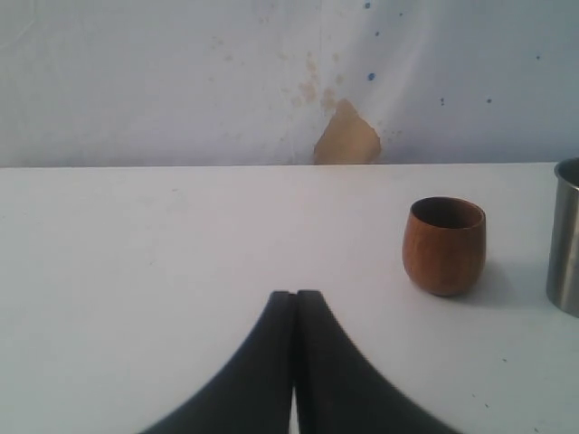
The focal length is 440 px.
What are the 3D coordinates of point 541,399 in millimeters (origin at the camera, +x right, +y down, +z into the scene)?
(185, 147, 327)

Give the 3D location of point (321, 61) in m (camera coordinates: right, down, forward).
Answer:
(0.048, -0.193, 0.632)

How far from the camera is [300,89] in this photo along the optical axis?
0.66 m

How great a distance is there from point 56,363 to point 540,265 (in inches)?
17.94

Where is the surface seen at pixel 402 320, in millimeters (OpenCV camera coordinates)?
(101, 109, 394)

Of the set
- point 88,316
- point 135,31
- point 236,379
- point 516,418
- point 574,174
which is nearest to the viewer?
point 236,379

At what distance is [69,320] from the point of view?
41.9cm

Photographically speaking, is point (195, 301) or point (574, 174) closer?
point (574, 174)

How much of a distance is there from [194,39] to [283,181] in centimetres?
23.7

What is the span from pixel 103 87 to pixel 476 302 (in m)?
0.59

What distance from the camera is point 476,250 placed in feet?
1.26

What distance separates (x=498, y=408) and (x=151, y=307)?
0.994 feet

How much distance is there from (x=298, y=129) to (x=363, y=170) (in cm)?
12.0

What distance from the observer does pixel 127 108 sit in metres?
0.70

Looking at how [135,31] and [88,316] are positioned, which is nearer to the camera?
[88,316]

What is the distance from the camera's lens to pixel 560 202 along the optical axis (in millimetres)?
361

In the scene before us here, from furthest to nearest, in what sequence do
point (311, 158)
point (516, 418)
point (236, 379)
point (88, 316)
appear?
point (311, 158) → point (88, 316) → point (516, 418) → point (236, 379)

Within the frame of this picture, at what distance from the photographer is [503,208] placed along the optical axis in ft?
1.80

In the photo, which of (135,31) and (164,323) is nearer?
(164,323)

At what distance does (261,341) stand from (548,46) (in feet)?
2.18

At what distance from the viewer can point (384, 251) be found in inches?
19.00

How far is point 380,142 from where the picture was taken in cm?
69.5

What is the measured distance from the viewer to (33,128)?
0.74 m
